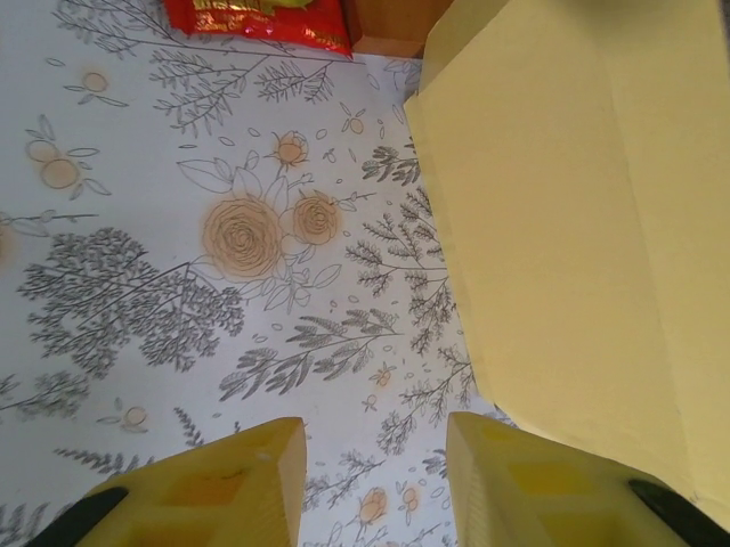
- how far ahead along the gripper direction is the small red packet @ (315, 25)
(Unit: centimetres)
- Approximately 19.8 cm
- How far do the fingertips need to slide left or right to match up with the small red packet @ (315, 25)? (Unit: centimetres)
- 3.1 cm to the left
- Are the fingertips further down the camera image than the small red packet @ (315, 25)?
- Yes
